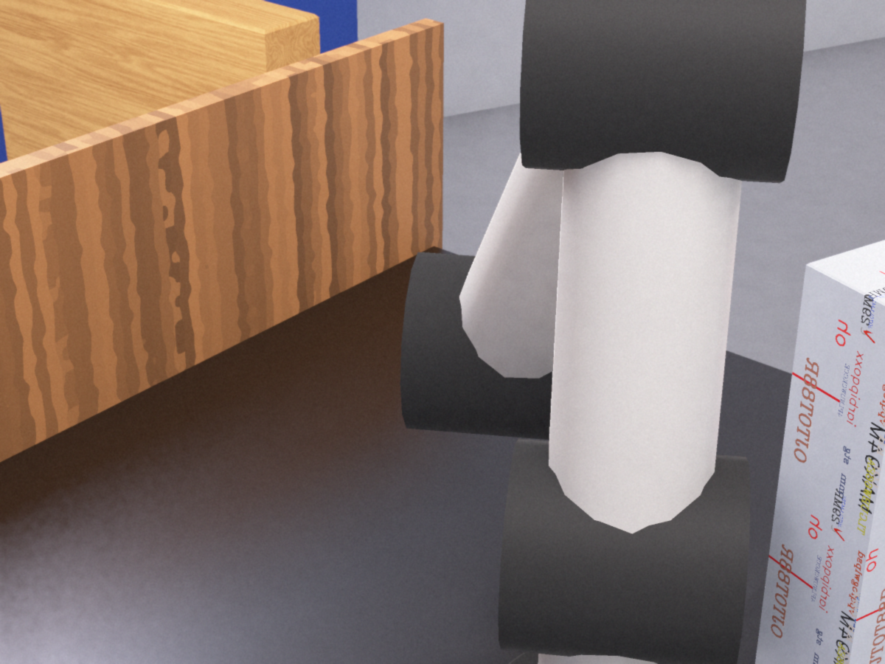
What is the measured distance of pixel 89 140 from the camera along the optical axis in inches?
41.35

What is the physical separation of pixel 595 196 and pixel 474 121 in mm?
3196

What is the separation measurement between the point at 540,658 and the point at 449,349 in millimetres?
171

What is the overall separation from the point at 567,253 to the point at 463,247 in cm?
249.5

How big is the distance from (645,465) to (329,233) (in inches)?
24.21

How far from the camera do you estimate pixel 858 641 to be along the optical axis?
70.2 centimetres

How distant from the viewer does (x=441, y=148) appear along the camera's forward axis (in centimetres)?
134.3

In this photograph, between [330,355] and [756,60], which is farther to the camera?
[330,355]

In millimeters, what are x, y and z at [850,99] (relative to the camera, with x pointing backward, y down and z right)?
(-3980, -594, 1042)

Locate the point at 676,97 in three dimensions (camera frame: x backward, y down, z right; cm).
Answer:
(-61.9, -9.3, 9.3)

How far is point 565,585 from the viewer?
0.704m

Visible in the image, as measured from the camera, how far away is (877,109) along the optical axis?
391.3 centimetres

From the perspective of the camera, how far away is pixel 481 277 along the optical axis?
0.798 meters

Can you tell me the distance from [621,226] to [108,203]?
20.30 inches

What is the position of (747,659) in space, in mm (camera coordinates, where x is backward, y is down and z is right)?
(-887, 187, 174)

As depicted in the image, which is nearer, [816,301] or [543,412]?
[816,301]

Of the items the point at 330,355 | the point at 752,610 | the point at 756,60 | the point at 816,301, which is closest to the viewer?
the point at 756,60

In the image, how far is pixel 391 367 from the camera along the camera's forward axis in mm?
1184

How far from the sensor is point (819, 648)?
721 millimetres

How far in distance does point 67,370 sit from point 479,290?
402mm

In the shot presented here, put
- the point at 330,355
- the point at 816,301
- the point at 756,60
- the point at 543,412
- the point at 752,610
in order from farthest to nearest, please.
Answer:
the point at 330,355 > the point at 752,610 > the point at 543,412 > the point at 816,301 > the point at 756,60

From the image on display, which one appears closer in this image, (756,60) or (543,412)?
(756,60)

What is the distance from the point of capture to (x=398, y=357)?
119.8 centimetres
